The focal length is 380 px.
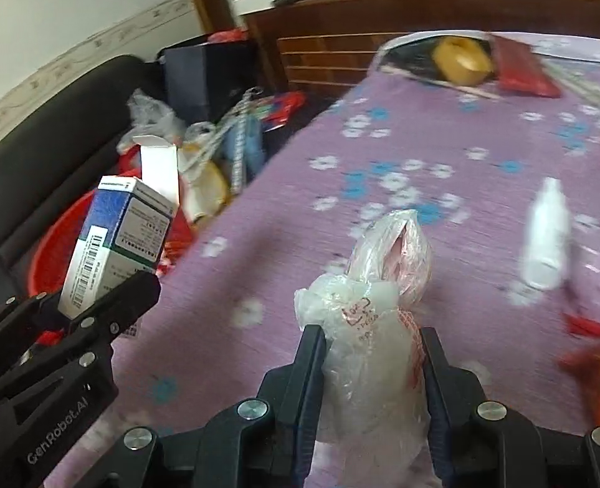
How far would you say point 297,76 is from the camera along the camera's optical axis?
45.98 inches

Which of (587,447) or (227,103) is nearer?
(587,447)

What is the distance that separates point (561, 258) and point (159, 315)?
29.1cm

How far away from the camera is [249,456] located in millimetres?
71

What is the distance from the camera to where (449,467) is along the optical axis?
0.064m

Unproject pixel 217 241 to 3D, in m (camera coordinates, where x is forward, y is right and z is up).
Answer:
(0.332, -0.073, 0.002)

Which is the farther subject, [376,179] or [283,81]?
[283,81]

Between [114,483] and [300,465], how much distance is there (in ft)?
0.131

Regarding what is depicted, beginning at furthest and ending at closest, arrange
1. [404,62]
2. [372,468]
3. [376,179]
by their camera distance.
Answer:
1. [404,62]
2. [376,179]
3. [372,468]

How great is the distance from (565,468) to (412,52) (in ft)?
1.792

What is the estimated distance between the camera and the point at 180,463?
0.069 meters

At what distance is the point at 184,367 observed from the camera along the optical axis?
0.818 ft

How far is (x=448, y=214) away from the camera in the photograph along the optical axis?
0.909ft

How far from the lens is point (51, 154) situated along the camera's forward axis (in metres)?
0.988

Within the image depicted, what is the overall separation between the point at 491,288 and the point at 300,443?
0.189m

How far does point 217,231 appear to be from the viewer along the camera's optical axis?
0.344 m

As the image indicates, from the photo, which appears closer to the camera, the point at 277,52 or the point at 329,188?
the point at 329,188

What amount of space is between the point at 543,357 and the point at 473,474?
0.152 metres

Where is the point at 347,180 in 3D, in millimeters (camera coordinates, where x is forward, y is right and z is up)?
(350, 43, 59)

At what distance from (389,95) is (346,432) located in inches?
17.18

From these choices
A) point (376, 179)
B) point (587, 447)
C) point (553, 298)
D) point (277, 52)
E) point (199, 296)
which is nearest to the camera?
point (587, 447)

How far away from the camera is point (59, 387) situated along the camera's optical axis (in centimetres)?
10.6

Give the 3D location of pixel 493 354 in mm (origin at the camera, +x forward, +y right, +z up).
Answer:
(188, 106, -63)
